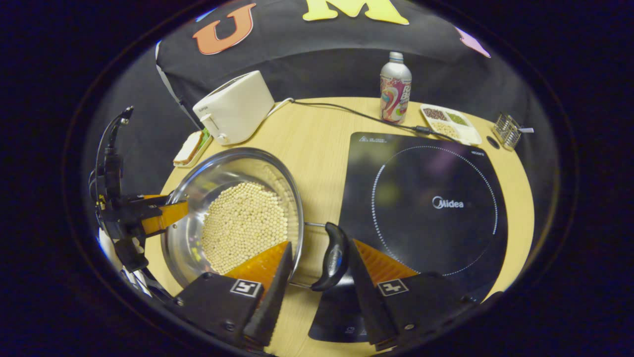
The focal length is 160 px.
Question: Of pixel (413, 210) and pixel (195, 220), which one is farther from the camera?
Answer: Pixel (195, 220) lies farther out.

Question: How far off is pixel (358, 230) from whoever took this picture? A rough figure will do.
Answer: Roughly 17 centimetres from the viewpoint.

Question: Need the farther of pixel (358, 167) and pixel (271, 84) from the camera.
Answer: Looks like pixel (271, 84).

Question: Roughly how far is pixel (389, 199) from pixel (358, 230) in the actual scene? A rough figure will do.
Answer: Straight line: 6 centimetres.

Question: From the camera's viewpoint, is pixel (423, 274) closer in than pixel (389, 199)?
Answer: Yep

Question: how far is it pixel (271, 84) to pixel (413, 210)
A rough figure will do.
Answer: Roughly 64 centimetres in a straight line.

